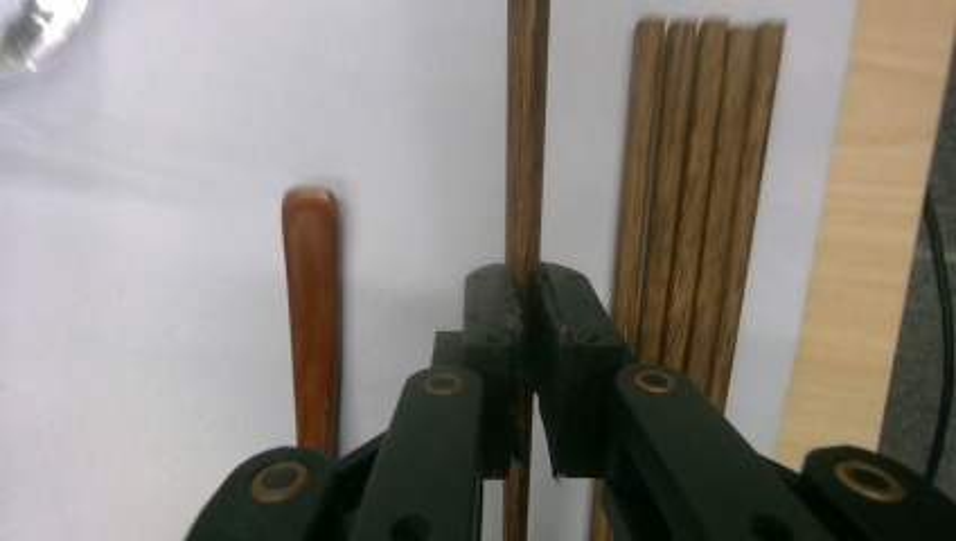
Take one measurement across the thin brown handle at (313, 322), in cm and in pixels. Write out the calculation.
Physical span ≈ 1.3 cm
Edge pixels: (291, 323), (336, 321)
Span in pixels = √((336 - 291)² + (323 - 321)²) = 45 px
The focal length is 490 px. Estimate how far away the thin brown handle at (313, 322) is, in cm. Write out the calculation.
Distance = focal length · physical span / span in pixels = 490 · 1.3 / 45 = 14.2 cm
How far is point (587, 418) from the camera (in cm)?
7.7
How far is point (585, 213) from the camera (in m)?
0.139
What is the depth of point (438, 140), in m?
0.139
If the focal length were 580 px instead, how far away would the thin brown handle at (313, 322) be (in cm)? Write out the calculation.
Distance = focal length · physical span / span in pixels = 580 · 1.3 / 45 = 16.8 cm
